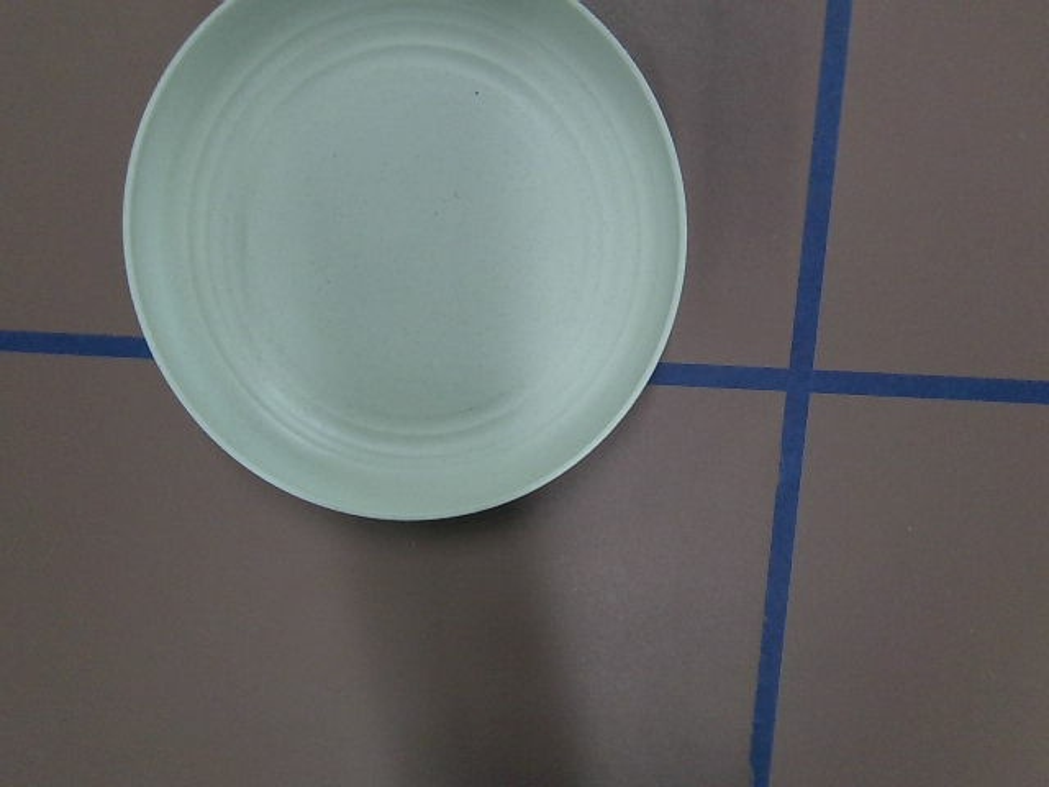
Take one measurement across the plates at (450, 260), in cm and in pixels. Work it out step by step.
True size: about 23.0 cm
Edge pixels: (125, 260), (684, 260)
Apparent size = 684 - 125 = 559 px
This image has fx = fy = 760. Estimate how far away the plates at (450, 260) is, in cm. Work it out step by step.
Depth = focal length * true size / apparent size = 760 * 23.0 / 559 = 31.3 cm
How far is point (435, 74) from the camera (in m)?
0.318
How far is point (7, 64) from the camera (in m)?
0.335
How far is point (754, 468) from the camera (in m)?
0.337
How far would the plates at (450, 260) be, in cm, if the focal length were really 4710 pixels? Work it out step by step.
Depth = focal length * true size / apparent size = 4710 * 23.0 / 559 = 193.8 cm
